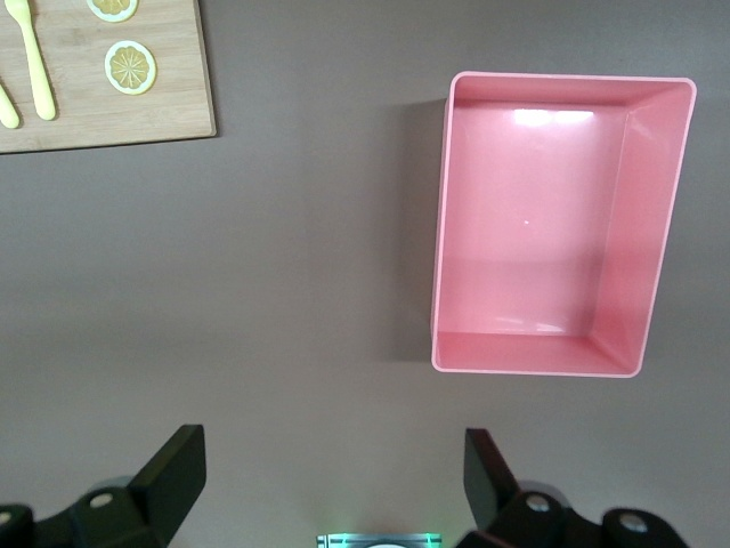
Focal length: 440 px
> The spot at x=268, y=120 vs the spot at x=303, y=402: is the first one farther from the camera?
No
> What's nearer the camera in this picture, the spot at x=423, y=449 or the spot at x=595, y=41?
The spot at x=595, y=41
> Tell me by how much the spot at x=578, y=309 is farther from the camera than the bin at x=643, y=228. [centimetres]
Approximately 9.1 centimetres
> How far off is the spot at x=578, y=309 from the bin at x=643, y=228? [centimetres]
Approximately 13.8 centimetres
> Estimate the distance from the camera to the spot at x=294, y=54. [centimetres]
Approximately 52.0 centimetres
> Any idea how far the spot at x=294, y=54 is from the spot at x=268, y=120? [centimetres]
Approximately 8.2 centimetres
